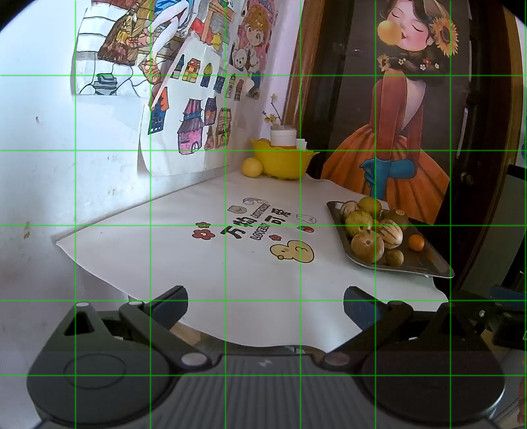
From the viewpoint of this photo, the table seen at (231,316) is twenty centimetres away.
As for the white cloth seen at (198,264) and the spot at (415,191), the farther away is the spot at (415,191).
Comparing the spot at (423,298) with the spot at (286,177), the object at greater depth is the spot at (286,177).
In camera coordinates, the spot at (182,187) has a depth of forty-eight centimetres.
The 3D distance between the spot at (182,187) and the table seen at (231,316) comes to thirty-six centimetres.
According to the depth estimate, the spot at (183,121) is forty-one centimetres from the camera.
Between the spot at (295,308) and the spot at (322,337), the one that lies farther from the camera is the spot at (295,308).
